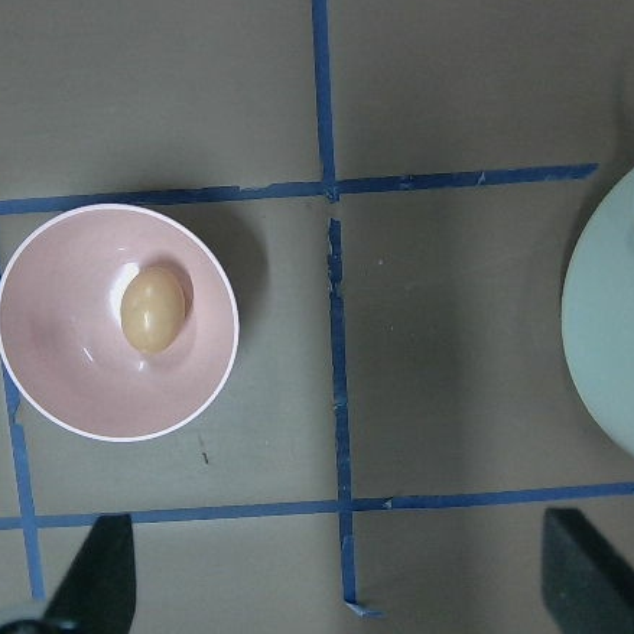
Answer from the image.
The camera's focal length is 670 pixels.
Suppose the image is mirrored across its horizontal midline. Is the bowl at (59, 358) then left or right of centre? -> left
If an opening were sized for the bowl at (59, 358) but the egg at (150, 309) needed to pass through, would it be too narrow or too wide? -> too wide
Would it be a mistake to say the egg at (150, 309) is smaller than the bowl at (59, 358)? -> no
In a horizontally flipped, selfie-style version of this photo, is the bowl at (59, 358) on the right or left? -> right
